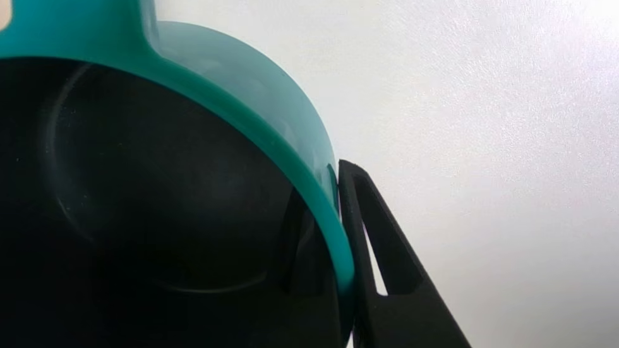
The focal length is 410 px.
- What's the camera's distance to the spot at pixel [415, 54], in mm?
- around 194 mm
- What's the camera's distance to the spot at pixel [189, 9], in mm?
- around 207 mm
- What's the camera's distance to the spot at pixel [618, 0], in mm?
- around 177 mm
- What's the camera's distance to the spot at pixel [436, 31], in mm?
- around 190 mm
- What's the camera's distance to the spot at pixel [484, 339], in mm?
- around 228 mm
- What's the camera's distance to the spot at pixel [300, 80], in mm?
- around 206 mm
